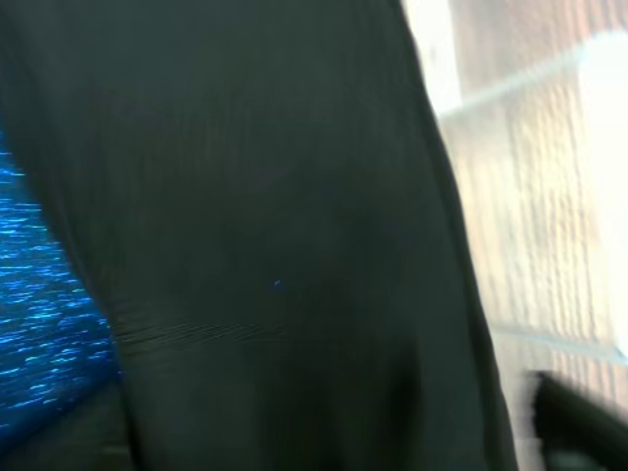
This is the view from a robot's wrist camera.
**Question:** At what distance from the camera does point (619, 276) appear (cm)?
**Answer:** 20.8

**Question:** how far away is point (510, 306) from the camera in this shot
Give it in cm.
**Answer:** 20.5

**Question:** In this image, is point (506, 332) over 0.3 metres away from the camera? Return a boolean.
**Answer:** false

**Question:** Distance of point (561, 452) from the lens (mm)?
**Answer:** 80

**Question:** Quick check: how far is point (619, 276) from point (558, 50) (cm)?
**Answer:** 11.9

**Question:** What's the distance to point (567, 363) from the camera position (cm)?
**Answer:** 20.7

